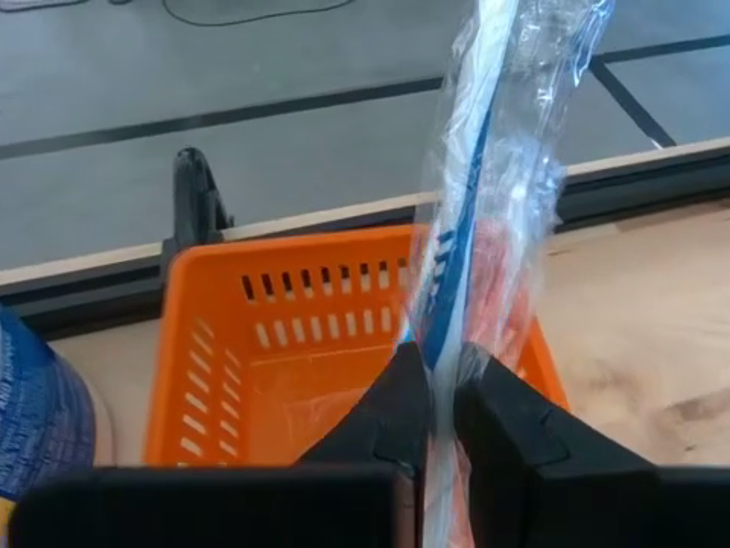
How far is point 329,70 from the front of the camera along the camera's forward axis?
1990 millimetres

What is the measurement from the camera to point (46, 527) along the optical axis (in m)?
0.036

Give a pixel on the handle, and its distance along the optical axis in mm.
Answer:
(438, 343), 99 mm

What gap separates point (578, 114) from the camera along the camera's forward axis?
1746mm

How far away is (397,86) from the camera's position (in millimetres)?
1912

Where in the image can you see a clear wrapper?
(496, 137)

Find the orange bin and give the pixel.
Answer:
(276, 350)

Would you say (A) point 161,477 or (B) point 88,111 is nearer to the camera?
(A) point 161,477

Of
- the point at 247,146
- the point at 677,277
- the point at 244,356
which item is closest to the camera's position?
the point at 244,356

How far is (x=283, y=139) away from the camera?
1.737 m

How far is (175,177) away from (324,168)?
1.449 metres

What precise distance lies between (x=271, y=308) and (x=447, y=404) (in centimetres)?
10.8

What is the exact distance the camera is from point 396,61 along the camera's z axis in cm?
201.1

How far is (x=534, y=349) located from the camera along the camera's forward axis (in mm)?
140

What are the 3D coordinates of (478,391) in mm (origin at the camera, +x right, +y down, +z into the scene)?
(18, 19, 78)

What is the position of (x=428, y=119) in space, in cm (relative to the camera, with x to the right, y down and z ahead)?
(23.0, -55.6, 176.8)

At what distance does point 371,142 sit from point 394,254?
1.594m

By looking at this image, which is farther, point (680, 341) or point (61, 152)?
point (61, 152)

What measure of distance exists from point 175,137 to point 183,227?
5.692 feet

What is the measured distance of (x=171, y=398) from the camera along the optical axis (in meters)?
0.141
